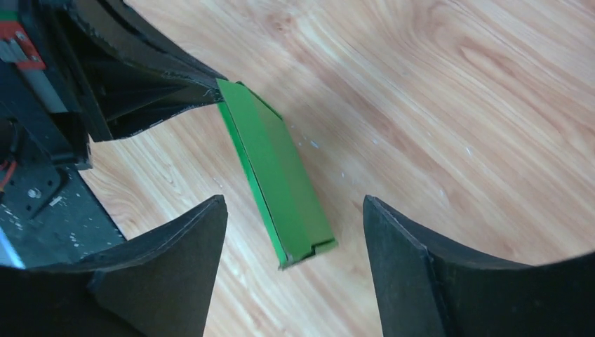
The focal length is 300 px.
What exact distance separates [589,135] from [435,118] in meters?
0.108

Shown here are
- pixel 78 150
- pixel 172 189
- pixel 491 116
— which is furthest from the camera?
pixel 172 189

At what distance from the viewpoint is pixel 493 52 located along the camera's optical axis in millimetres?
244

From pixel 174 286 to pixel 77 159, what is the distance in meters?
0.111

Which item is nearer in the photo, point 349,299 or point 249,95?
point 249,95

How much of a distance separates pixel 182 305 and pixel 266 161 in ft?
0.364

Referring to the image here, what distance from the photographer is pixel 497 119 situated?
0.240 meters

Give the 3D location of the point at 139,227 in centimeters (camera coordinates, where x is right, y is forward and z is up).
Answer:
(-16.3, 31.5, -6.4)

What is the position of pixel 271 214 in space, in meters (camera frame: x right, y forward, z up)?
(-0.012, 0.168, -0.027)

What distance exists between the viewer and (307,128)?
278 mm

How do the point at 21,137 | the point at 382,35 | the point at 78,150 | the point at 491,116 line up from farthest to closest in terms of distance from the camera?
the point at 21,137 > the point at 382,35 > the point at 491,116 > the point at 78,150

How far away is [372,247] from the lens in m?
0.125

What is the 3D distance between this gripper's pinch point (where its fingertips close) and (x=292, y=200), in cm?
4.0

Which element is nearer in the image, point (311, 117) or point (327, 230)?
point (327, 230)

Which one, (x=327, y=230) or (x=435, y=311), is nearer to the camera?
(x=435, y=311)

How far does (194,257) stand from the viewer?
10.1cm

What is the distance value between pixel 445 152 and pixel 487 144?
0.032 metres

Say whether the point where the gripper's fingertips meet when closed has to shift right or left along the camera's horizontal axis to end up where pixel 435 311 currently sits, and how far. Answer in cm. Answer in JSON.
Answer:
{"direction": "right", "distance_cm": 3.9}

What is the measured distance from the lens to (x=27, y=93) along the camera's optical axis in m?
0.110

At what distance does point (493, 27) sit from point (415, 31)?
60mm

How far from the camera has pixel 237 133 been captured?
186 mm

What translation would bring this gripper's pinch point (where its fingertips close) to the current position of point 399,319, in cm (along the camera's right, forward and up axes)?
(3.9, -5.5, -3.0)

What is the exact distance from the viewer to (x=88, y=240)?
0.326 meters

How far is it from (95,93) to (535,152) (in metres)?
0.299

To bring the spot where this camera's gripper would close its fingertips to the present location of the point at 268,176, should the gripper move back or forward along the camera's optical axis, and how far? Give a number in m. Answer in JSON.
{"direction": "forward", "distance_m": 0.034}

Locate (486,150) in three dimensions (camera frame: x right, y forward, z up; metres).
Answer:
(0.155, 0.241, 0.013)

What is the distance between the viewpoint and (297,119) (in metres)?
0.281
